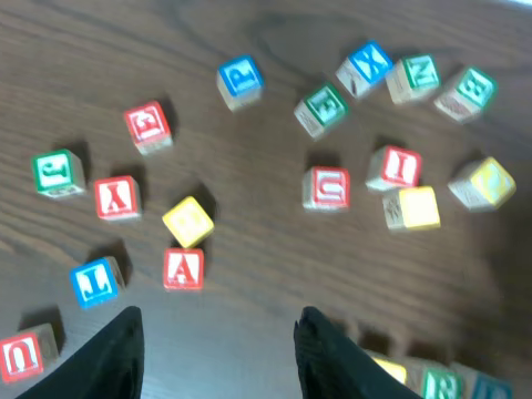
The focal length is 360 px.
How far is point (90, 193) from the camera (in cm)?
31.3
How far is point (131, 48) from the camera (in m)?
0.33
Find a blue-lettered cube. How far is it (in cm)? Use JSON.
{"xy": [366, 67], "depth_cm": 30.6}
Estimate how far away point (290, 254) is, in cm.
31.4
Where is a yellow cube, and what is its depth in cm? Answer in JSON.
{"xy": [410, 203], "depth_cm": 29.3}
